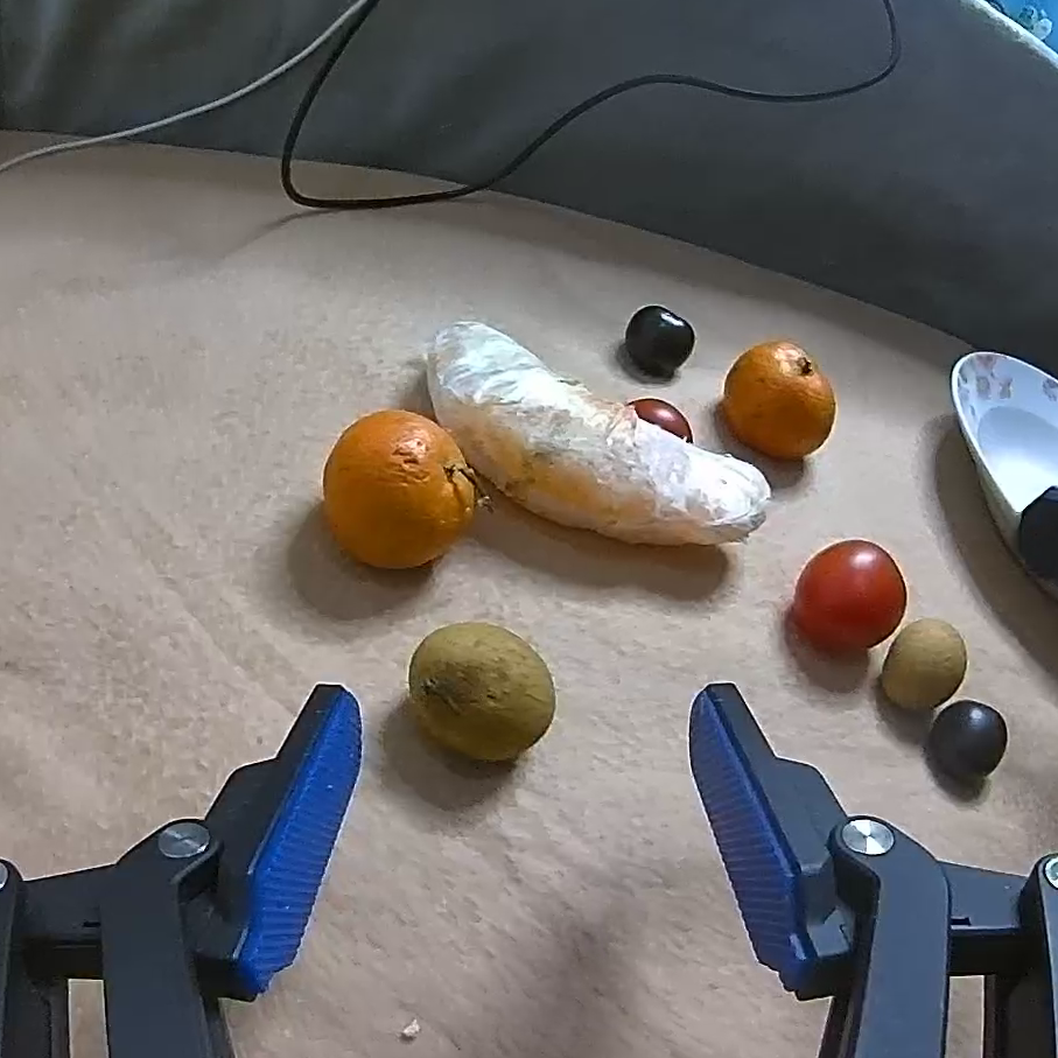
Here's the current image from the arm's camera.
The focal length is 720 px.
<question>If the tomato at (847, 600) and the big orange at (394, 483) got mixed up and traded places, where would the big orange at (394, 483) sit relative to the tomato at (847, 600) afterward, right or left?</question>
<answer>Right</answer>
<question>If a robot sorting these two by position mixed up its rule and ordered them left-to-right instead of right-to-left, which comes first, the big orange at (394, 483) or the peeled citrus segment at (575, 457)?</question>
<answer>The big orange</answer>
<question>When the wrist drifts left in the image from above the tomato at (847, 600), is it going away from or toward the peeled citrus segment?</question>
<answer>Toward</answer>
